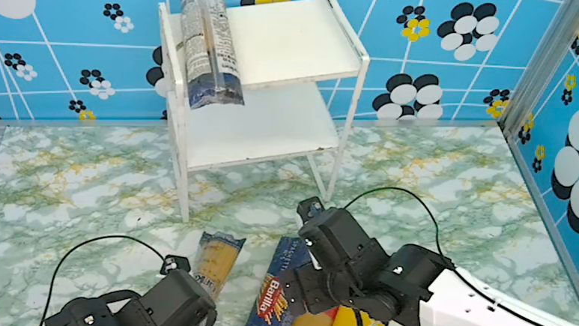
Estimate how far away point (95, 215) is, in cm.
107.6
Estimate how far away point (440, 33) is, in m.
1.092
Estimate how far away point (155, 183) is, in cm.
112.3
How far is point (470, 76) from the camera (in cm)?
117.5
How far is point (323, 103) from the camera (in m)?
1.038
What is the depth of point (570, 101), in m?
1.068
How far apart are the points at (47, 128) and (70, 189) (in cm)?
18.9
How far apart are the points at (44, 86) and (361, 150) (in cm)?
69.7
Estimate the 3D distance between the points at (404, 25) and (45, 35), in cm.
71.0
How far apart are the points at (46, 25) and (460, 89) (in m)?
0.877
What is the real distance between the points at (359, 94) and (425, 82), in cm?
39.4
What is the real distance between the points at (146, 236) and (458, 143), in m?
0.698
